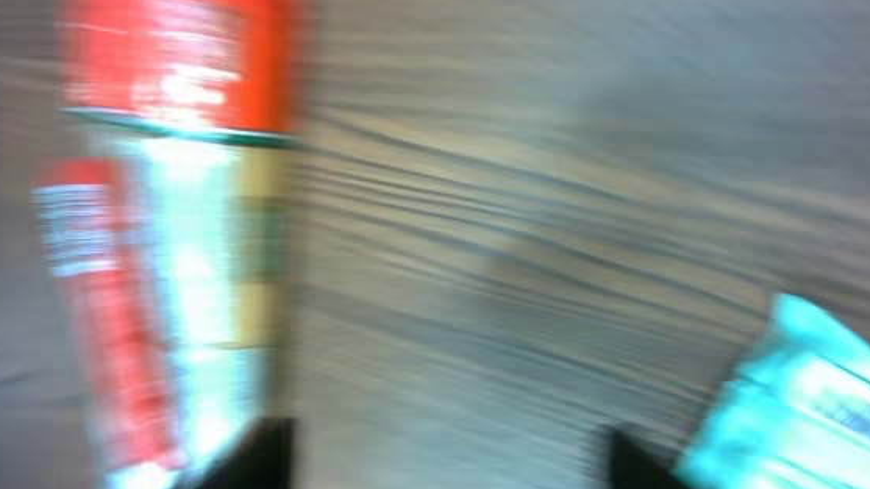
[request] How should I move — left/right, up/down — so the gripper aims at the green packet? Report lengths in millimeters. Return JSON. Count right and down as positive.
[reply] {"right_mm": 111, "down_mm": 44}
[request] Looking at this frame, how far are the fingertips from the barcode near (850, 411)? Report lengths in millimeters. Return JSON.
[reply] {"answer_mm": 128}
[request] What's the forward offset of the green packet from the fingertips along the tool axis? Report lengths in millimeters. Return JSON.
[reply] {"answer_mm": 41}
